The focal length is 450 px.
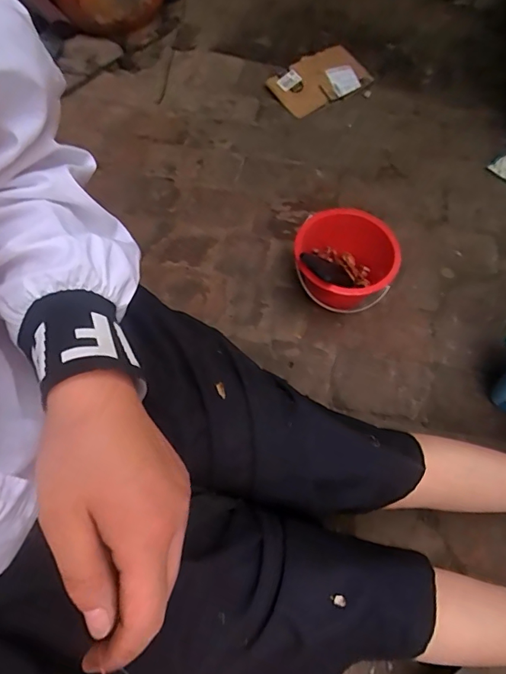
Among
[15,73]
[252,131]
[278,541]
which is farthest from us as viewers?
[252,131]

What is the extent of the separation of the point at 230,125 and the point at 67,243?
98.1 cm

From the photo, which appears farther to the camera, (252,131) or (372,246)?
(252,131)

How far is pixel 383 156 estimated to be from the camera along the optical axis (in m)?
1.050

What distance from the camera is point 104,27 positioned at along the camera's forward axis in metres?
1.179

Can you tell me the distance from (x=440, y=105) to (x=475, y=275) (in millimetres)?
452

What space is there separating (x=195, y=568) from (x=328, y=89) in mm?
1129

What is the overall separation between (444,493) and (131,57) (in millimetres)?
1325

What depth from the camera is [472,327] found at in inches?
32.75

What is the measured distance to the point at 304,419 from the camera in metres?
0.521

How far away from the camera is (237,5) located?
1291mm

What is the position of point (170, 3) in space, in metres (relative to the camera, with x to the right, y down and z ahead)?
(-0.236, -0.960, 1.293)

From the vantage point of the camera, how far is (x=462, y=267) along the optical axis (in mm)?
889

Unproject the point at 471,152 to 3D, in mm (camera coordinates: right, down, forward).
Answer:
(508, -429, 1046)

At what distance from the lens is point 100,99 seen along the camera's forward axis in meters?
1.176

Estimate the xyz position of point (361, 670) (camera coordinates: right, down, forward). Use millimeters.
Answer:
(146, 449, 605)

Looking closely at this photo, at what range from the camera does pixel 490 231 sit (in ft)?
3.035

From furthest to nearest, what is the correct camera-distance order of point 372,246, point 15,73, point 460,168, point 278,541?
point 460,168 → point 372,246 → point 278,541 → point 15,73

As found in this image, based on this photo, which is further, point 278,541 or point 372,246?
point 372,246

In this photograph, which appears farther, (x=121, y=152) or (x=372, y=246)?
(x=121, y=152)

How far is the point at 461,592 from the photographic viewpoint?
0.513 m

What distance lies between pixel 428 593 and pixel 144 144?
1046mm

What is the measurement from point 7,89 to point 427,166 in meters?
0.933
